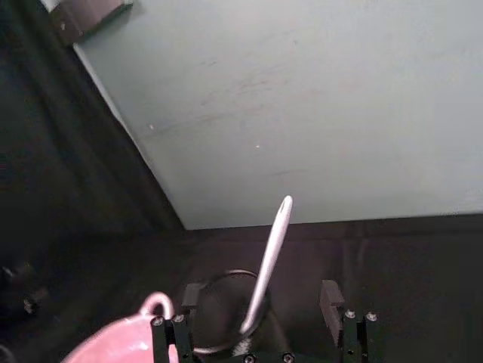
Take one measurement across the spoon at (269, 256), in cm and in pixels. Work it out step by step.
Physical span ≈ 12.2 cm
Edges: (245, 336), (289, 195)
Span in the image = √((289 − 245)² + (336 − 195)²) = 148 px
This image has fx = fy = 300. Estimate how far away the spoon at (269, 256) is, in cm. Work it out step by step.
Depth = focal length × physical span / span in the image = 300 × 12.2 / 148 = 24.7 cm
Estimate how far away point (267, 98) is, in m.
0.713
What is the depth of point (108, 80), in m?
0.877
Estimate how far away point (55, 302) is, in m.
0.578
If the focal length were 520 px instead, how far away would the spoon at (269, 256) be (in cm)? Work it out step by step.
Depth = focal length × physical span / span in the image = 520 × 12.2 / 148 = 42.9 cm
